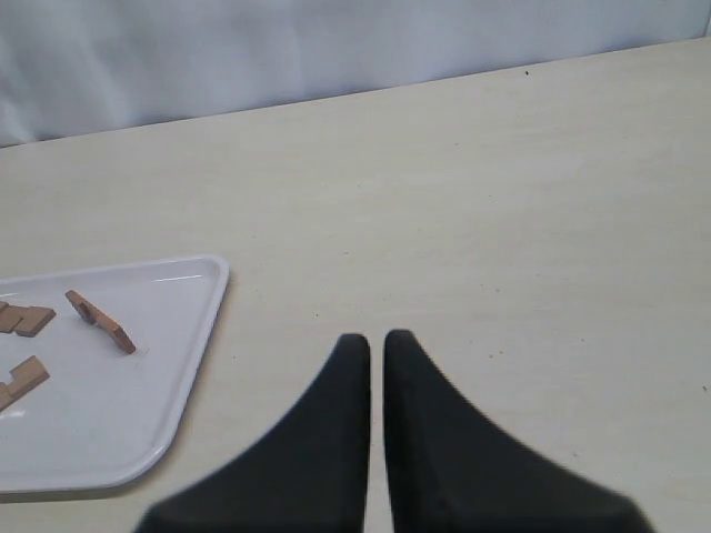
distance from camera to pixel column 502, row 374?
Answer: 12.6 inches.
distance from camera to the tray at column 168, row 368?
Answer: 14.6 inches.
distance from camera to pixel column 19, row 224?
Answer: 22.1 inches.
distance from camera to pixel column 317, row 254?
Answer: 17.2 inches.
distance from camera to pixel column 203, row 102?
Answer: 26.5 inches.
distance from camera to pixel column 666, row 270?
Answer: 14.3 inches.
